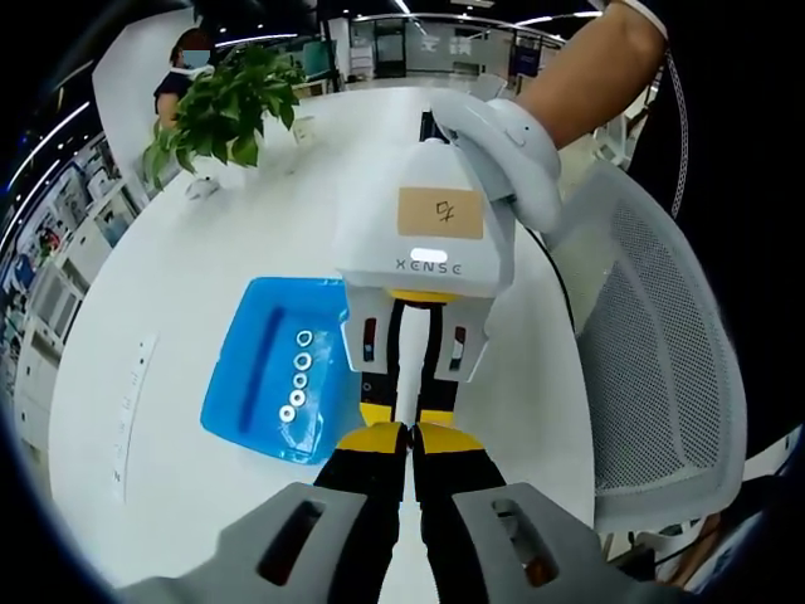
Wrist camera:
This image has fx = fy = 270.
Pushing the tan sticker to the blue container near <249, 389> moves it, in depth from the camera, farther
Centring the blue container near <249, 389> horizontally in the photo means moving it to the right.
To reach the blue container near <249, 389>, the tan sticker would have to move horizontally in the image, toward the left.
